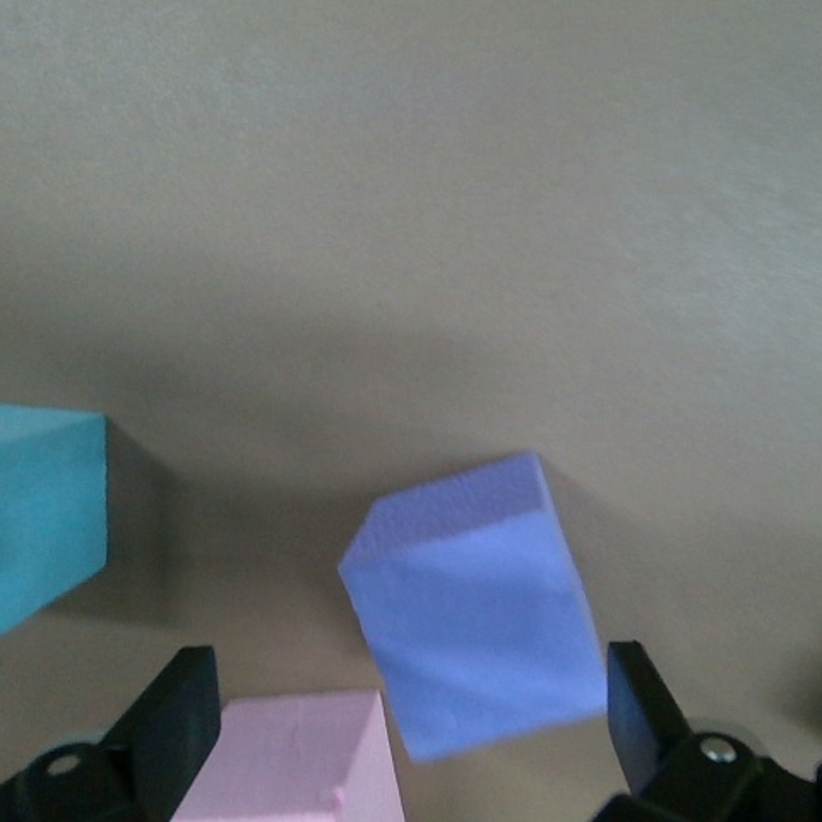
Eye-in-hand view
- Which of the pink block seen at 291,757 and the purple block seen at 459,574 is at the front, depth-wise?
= purple block
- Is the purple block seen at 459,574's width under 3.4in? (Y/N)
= Y
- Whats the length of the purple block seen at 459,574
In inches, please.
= 3.1
